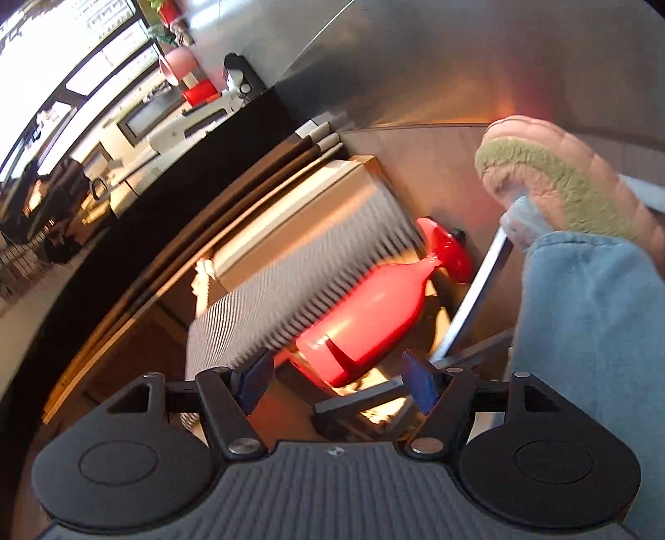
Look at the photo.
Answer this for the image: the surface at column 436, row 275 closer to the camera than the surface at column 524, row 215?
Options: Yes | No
No
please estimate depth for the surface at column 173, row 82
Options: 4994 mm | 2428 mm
2428 mm
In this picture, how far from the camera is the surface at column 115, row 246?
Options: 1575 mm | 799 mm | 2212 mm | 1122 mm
1122 mm
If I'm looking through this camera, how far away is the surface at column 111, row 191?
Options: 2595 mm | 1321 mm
1321 mm
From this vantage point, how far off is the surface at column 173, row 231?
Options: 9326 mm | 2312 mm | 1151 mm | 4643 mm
1151 mm
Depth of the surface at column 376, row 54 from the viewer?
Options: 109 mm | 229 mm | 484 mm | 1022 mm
484 mm
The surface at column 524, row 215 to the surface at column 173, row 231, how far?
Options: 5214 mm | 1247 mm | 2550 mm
1247 mm
